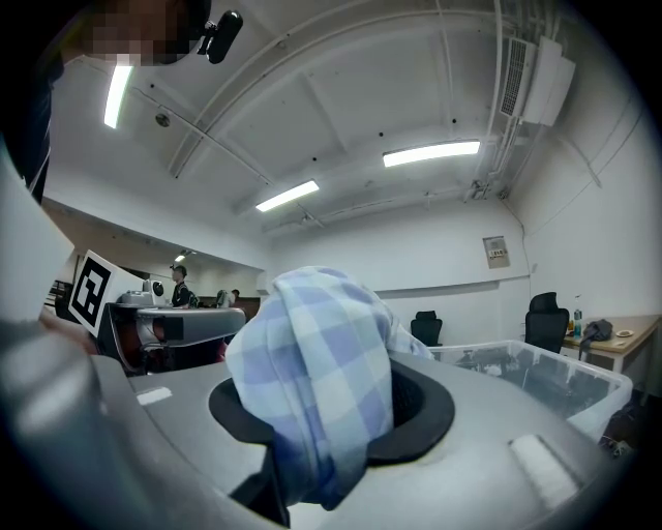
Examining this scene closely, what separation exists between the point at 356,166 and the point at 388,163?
60.8 centimetres

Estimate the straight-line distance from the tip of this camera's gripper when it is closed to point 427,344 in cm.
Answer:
264.8

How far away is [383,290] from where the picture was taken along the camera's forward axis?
278.3 centimetres

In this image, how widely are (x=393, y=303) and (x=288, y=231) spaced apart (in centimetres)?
308.1

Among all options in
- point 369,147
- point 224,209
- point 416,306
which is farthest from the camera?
point 224,209

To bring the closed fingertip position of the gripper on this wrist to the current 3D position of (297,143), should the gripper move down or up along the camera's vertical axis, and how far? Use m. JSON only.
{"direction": "up", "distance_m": 1.911}

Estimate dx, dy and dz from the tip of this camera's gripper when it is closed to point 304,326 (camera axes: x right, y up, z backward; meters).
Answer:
(-0.005, 0.028, 0.041)

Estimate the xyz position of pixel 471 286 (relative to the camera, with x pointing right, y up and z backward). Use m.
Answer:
(2.359, -0.295, -2.103)

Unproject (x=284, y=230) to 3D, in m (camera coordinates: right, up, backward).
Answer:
(-1.180, 0.986, -3.872)

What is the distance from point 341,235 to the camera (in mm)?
3364

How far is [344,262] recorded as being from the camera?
10.558ft

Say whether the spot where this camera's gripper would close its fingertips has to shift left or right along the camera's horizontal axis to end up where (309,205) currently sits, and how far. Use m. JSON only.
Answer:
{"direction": "left", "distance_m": 0.450}

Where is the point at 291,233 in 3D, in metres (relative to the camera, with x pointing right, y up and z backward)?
(-1.060, 0.940, -4.051)

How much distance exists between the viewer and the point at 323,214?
10.352ft

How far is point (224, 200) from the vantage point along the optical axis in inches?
117.03

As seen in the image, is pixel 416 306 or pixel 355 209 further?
pixel 355 209

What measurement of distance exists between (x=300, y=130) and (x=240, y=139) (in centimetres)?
92.8

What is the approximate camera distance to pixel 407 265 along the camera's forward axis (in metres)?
2.663

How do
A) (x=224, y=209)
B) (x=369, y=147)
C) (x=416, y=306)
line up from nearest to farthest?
(x=369, y=147), (x=416, y=306), (x=224, y=209)

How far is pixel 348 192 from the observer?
2.842 m

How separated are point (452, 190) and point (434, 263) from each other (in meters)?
1.395

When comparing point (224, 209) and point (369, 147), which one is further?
point (224, 209)

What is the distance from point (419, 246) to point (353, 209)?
1412 mm

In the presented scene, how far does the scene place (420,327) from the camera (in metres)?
2.251

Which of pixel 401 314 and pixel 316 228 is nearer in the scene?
pixel 401 314

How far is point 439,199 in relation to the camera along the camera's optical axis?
8.335ft

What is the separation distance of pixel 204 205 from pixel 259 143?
1.764m
